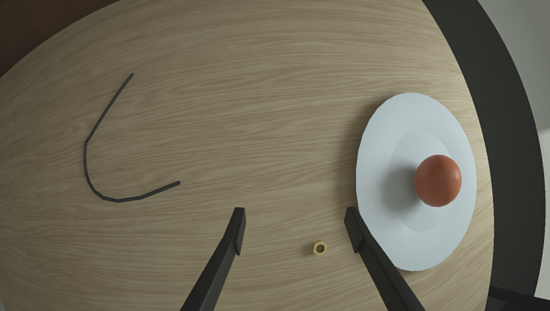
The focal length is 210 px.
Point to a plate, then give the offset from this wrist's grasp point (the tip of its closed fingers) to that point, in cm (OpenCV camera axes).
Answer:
(392,178), offset (14.3, -0.6, 12.8)

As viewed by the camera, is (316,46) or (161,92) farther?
(316,46)

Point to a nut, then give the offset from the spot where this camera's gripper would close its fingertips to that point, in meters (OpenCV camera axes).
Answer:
[323, 249], offset (0.044, 0.074, 0.104)

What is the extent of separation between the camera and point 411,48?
30.6 cm

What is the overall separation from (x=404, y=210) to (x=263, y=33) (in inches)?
12.64

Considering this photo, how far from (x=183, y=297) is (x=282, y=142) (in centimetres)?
23.2

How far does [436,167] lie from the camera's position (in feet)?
0.668

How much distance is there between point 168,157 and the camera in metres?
0.236

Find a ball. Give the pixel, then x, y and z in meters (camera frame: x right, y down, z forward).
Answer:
[438, 181], at (0.191, 0.030, 0.197)

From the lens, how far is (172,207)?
0.743 feet

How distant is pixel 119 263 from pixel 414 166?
0.429 m

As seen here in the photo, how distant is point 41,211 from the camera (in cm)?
19.5

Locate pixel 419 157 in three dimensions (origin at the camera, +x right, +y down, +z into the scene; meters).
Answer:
(0.211, 0.002, 0.263)

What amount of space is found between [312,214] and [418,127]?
0.207m

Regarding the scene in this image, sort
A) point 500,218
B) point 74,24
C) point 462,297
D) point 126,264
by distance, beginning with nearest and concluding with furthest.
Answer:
point 126,264, point 462,297, point 74,24, point 500,218

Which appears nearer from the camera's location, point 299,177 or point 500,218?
point 299,177

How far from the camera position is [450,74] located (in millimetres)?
310

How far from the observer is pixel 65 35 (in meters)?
0.251

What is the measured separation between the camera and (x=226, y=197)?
0.770 ft

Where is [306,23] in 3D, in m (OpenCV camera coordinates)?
(0.049, -0.207, 0.288)
